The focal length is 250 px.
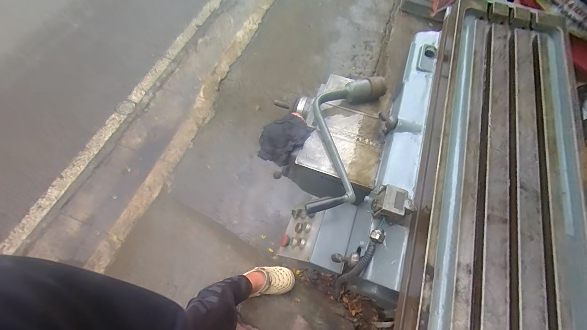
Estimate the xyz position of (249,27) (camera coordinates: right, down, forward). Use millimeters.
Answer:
(-360, -1128, 2062)

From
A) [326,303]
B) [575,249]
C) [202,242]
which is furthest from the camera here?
[202,242]

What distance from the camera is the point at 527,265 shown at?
1.218 ft

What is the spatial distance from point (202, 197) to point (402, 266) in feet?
4.632

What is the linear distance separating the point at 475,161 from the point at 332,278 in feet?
3.553

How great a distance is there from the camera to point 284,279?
1.182 metres

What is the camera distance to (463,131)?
0.465 metres

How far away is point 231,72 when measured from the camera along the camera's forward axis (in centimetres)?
192.1

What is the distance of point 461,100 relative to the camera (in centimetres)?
49.5

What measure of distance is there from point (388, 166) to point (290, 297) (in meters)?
0.918

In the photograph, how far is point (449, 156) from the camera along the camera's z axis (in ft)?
1.447

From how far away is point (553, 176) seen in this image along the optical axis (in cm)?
43.4

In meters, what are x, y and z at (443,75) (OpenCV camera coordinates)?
(0.335, -0.201, 0.561)

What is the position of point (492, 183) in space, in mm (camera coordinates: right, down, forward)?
(334, 31, 422)

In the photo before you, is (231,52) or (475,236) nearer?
(475,236)

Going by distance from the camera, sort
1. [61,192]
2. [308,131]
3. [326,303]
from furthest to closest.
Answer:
[61,192] > [326,303] > [308,131]

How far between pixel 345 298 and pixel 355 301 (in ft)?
0.164

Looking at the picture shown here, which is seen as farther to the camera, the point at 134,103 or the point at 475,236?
the point at 134,103

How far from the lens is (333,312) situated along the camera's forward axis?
1175mm

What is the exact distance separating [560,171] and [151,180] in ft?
6.647

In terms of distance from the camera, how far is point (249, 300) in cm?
117.6

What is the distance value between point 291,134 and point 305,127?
0.050 metres

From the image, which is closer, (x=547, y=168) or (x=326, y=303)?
(x=547, y=168)
